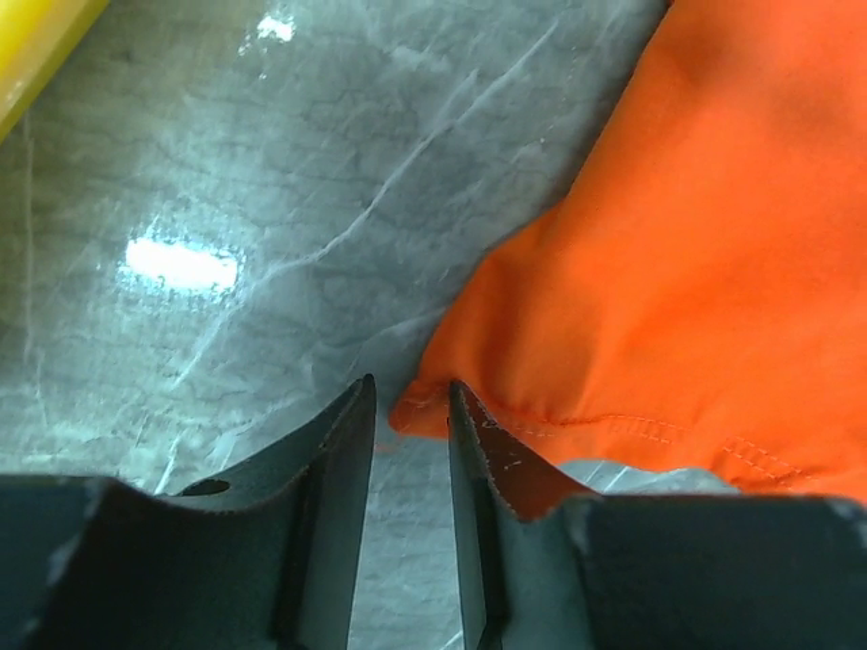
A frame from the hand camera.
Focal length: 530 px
Can you tell me the distance from the gripper's fingers to the orange cloth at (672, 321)?
A: 0.127 m
B: 0.030 m
C: 0.049 m
D: 0.079 m
D

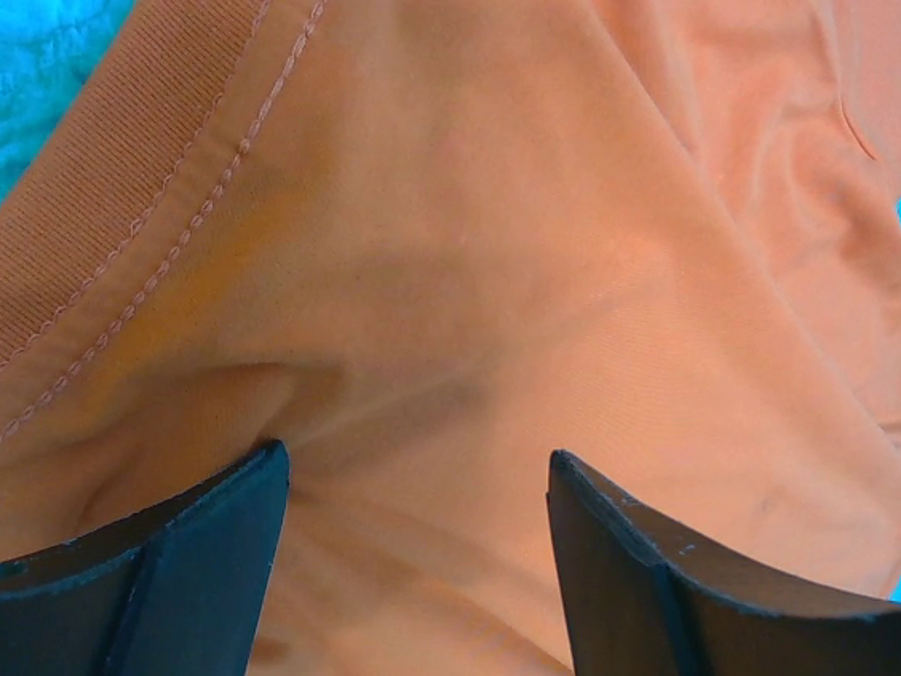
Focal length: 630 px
Can you tell me the distance from the gripper's fingers to the orange cloth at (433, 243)?
A: 0.103 m
B: 0.054 m
C: 0.028 m
B

